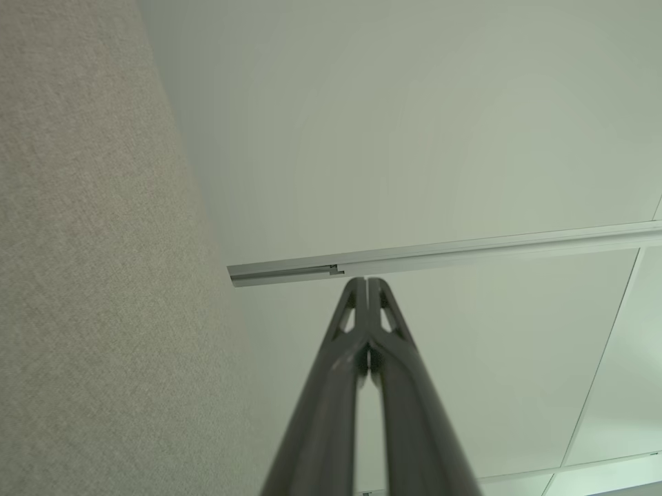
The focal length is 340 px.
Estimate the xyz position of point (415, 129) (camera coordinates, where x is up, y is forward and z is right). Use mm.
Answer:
(170, 473, 121)

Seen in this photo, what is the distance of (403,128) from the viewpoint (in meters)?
0.473

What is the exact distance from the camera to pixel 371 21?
42.1cm

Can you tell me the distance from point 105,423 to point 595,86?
1.962 ft

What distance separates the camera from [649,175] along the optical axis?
440mm

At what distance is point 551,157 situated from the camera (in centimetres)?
44.4

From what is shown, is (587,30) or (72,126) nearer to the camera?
(72,126)

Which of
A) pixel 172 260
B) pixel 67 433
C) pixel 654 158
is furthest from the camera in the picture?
pixel 654 158

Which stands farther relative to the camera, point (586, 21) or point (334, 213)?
point (334, 213)

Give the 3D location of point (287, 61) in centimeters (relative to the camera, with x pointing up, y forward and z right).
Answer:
(24.9, 45.4, -5.8)

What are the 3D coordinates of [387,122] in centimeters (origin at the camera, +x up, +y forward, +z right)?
(17.8, 47.1, 8.0)

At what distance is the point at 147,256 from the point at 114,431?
116mm

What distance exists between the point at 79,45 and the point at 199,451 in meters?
0.325

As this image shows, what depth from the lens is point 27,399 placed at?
169 mm

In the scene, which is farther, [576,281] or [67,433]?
[576,281]

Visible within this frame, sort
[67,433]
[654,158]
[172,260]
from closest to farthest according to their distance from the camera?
[67,433], [172,260], [654,158]

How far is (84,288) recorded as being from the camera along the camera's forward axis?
208mm

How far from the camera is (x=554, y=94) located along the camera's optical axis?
15.92 inches

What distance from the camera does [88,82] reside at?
0.229 m

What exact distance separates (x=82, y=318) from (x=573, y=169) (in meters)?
0.567

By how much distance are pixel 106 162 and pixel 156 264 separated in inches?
3.21

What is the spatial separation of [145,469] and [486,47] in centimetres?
55.1

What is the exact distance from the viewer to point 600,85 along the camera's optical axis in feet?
1.284
